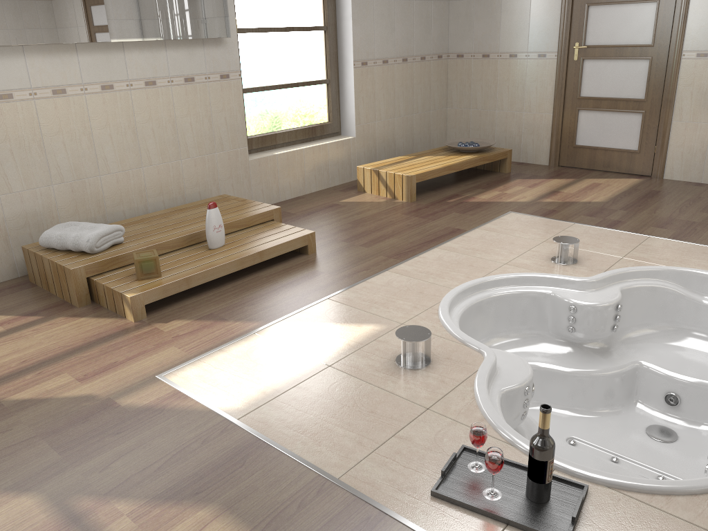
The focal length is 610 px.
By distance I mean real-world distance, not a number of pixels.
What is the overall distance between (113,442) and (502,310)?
6.92ft

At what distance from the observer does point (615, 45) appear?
5387 millimetres

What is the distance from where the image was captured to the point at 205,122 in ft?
14.5

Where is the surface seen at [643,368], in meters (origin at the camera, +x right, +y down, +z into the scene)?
(1.55, 0.55, 3.28)

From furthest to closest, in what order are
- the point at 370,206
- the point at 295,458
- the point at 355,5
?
the point at 355,5
the point at 370,206
the point at 295,458

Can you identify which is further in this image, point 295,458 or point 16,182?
point 16,182

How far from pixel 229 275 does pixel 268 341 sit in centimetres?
91

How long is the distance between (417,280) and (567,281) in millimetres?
810

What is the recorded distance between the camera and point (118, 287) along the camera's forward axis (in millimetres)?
3098

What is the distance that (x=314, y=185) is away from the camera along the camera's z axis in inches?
213

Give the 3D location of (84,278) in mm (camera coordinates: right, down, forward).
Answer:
(-1411, 71, 3213)

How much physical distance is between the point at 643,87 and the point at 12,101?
4875 mm

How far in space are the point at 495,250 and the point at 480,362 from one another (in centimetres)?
141

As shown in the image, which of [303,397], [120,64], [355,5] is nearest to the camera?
[303,397]

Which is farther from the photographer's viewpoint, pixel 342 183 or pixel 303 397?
pixel 342 183

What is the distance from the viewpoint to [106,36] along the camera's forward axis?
3.68 m

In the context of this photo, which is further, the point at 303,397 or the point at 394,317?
the point at 394,317

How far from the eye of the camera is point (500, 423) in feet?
6.98

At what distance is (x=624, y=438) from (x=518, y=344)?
703mm

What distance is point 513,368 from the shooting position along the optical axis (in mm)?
2595

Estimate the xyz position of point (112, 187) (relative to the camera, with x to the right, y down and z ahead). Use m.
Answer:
(-1.58, -0.51, 4.00)

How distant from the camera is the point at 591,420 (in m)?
3.22

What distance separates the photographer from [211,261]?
11.2 ft
